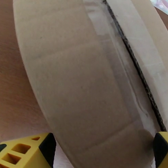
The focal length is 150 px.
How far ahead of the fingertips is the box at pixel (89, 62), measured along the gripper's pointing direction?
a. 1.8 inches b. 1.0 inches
b
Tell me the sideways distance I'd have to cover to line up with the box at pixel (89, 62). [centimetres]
1.3 centimetres to the left
